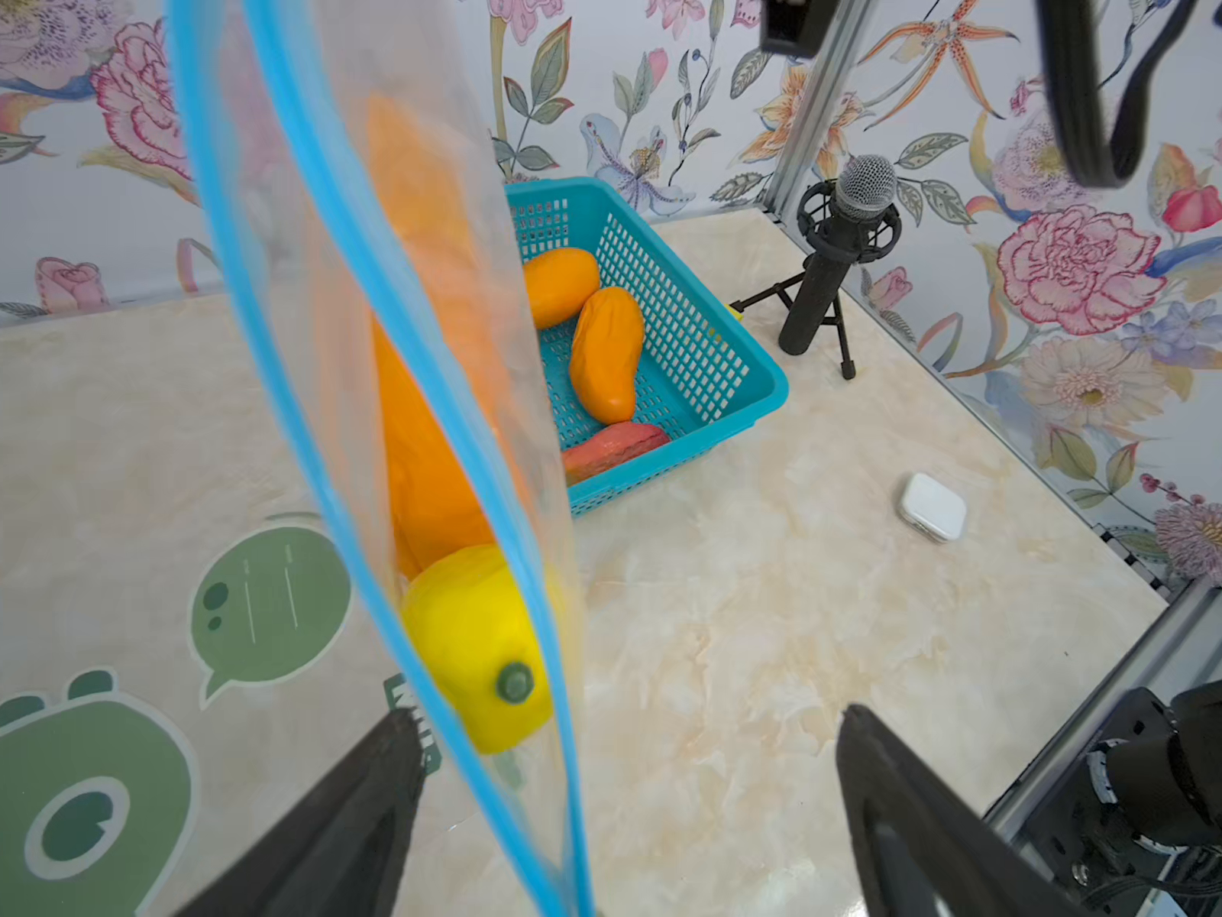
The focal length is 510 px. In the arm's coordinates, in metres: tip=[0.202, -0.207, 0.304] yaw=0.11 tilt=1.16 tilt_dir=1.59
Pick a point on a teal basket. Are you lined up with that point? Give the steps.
Teal basket: at (712, 383)
Spot straight below the gripper: (537, 844)
Error right in the image ≈ 0.131 m
Error up in the image ≈ 0.346 m
Image right, in the arm's axes = (cos(yaw), sin(yaw)) = (cos(0.11), sin(0.11)) = (0.994, 0.110)
Image up, in the arm's axes = (-sin(yaw), cos(yaw)) = (-0.110, 0.994)
Move = error right * image right + error up * image up = 0.131 * (0.994, 0.110) + 0.346 * (-0.110, 0.994) = (0.092, 0.358) m
Goal = tip + move = (0.202, -0.207) + (0.092, 0.358) = (0.294, 0.151) m
Length of the move = sqrt(0.092^2 + 0.358^2) = 0.370 m
Lined up (within 0.02 m)? 0.370 >= 0.02, so no
